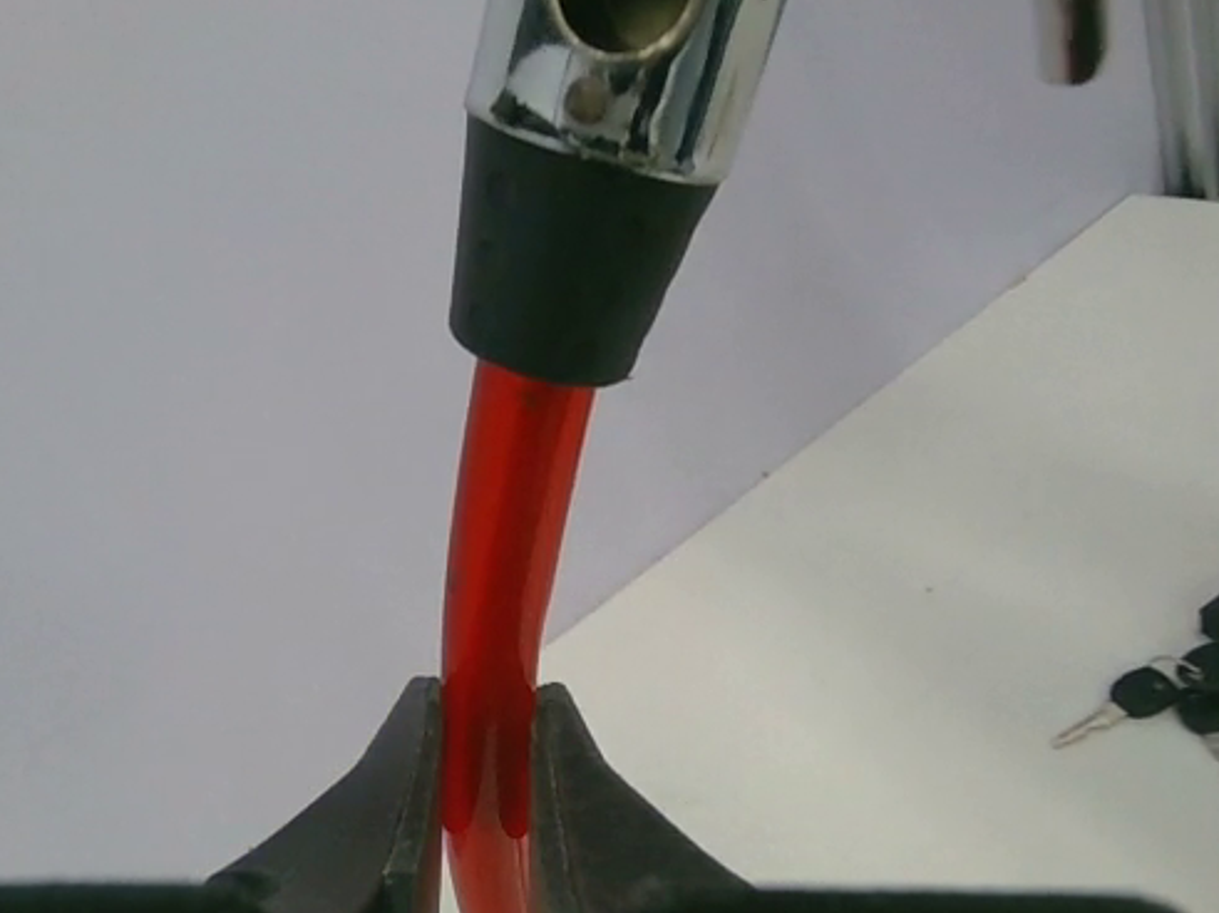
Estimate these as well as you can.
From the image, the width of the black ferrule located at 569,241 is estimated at 2.0 cm.
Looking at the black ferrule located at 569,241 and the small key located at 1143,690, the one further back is the small key.
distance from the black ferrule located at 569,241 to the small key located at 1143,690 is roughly 42.7 cm
